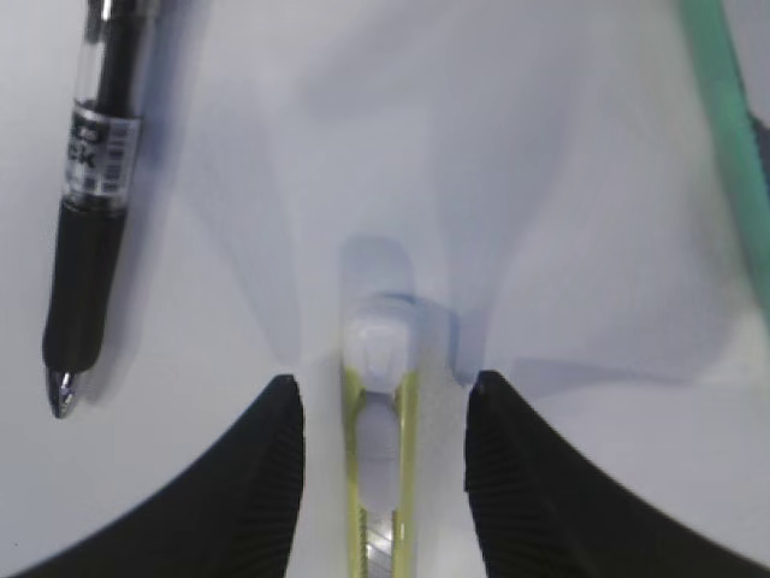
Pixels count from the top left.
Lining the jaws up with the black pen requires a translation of 54 millimetres left and 38 millimetres up.
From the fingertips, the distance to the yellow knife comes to 16 millimetres.
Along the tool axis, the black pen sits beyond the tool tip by 8 millimetres.
